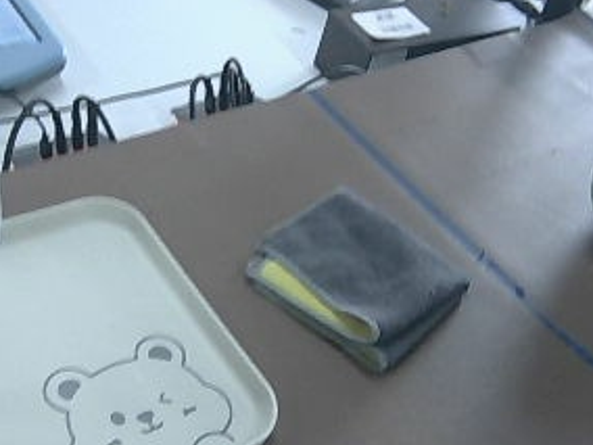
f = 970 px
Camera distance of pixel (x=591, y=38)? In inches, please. 42.6 in
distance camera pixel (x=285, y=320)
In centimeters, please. 65.7 cm
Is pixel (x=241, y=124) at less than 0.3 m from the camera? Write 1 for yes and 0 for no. 0
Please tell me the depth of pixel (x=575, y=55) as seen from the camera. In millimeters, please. 1043 mm
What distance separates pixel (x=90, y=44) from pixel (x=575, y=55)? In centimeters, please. 51.4 cm
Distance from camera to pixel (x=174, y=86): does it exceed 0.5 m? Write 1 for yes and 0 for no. 1
